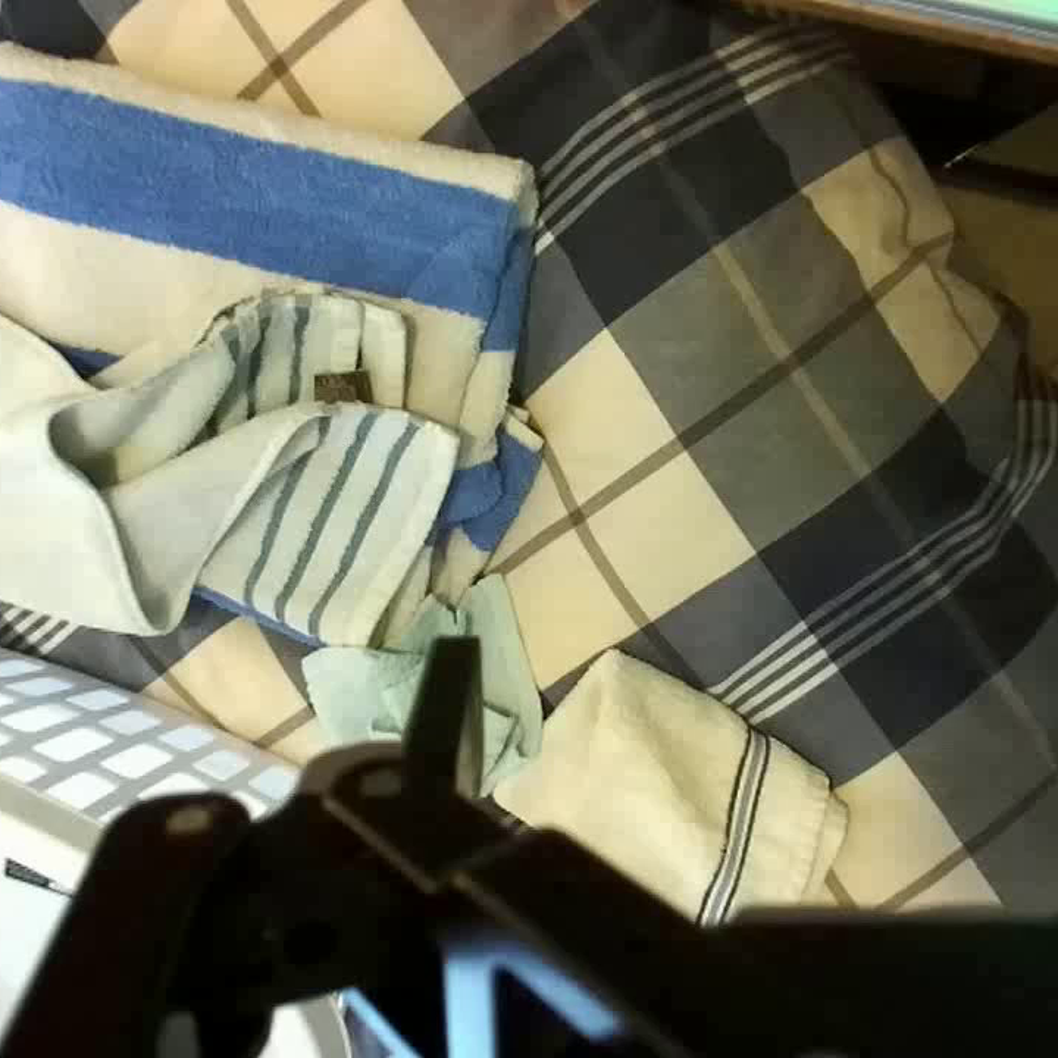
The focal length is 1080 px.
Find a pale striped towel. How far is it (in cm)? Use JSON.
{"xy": [6, 500], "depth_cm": 62.6}
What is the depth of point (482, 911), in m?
0.089
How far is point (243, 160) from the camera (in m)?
0.617
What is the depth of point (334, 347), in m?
0.619
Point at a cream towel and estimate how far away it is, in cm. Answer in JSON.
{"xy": [641, 770], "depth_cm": 65.9}
